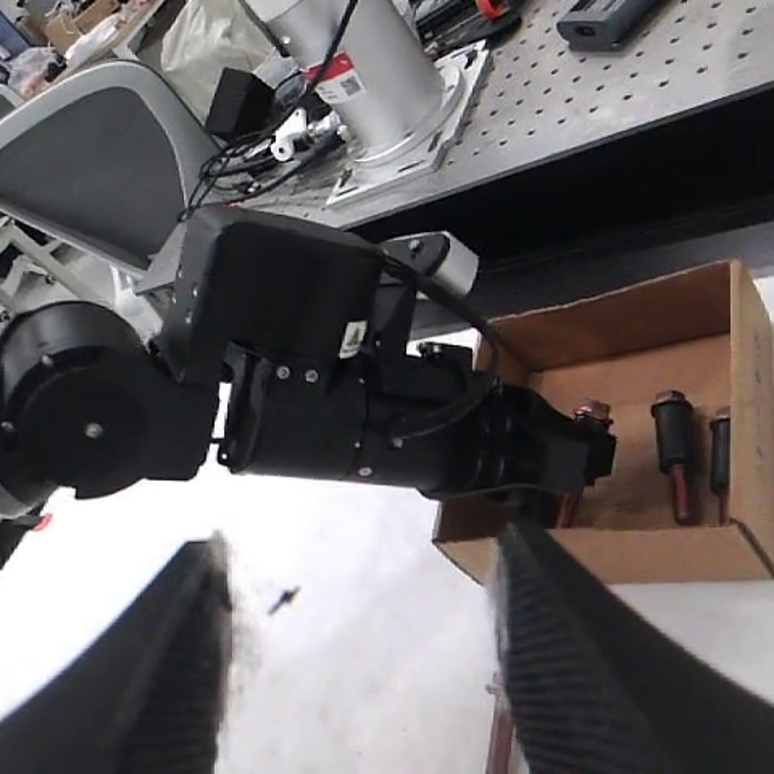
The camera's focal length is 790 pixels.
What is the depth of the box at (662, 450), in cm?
40.7
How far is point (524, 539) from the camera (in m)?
0.110
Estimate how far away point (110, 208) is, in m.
1.306
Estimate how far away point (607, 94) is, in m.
0.530
